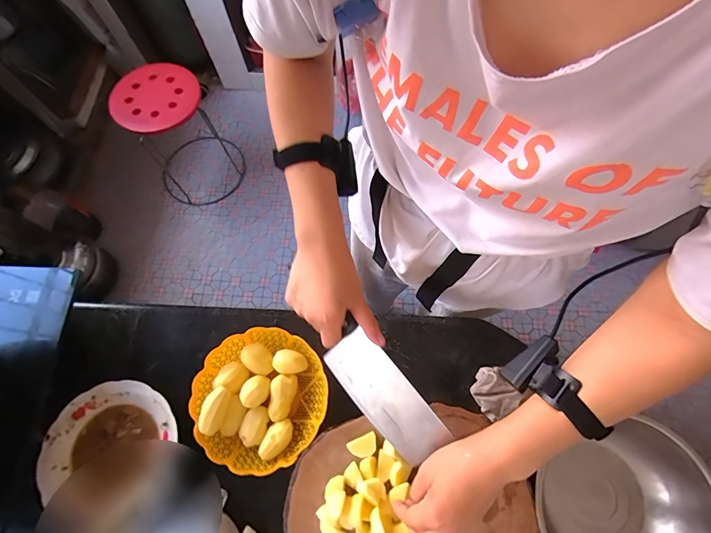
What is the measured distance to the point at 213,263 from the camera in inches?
57.49

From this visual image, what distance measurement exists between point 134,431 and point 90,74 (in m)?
1.574

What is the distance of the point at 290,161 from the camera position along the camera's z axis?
400 mm

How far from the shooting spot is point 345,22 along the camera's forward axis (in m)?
0.289

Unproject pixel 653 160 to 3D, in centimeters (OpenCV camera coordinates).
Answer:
(17.8, -6.3, 21.2)

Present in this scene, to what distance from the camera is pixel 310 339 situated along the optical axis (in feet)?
2.050

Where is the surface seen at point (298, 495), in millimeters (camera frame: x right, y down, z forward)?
(-78, 311, 484)

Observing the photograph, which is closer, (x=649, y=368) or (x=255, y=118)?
(x=649, y=368)

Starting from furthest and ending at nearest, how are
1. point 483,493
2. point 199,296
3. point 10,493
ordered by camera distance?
point 199,296
point 10,493
point 483,493

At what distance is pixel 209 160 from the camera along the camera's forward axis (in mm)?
1583

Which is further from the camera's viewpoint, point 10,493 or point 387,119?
point 10,493

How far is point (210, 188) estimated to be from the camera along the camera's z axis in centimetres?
156.5

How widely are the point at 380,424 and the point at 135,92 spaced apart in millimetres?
1343

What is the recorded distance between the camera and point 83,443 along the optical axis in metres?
0.541

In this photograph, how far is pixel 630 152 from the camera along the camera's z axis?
0.697 feet

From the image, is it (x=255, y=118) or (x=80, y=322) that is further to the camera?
(x=255, y=118)

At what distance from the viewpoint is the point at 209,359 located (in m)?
0.554

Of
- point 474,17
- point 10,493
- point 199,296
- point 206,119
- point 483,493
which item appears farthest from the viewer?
point 206,119

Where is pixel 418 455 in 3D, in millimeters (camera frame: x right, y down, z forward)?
(78, 236, 442)

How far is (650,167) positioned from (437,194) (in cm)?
18.8

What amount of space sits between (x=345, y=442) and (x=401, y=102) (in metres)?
0.449

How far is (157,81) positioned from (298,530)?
137.9cm

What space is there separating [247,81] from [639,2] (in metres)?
1.786
